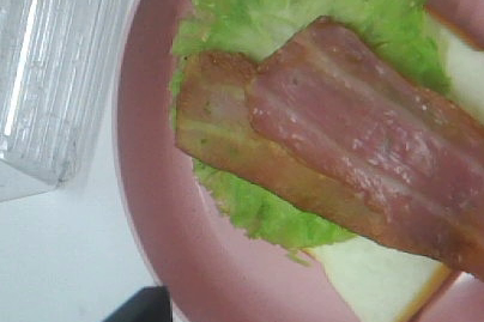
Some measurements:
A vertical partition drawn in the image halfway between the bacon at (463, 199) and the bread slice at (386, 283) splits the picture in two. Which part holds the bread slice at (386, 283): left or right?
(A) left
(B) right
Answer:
(A)
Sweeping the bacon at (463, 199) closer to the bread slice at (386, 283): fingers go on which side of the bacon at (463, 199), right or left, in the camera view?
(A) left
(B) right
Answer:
(B)
